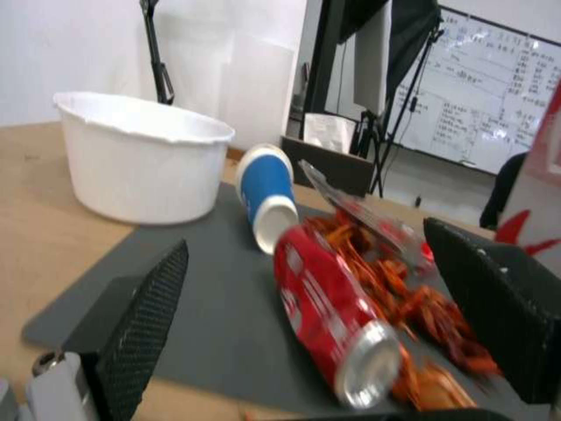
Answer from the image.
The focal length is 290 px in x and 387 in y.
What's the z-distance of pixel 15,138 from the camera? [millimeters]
485
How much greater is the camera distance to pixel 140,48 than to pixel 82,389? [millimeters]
681
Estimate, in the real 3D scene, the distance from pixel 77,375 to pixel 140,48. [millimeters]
832
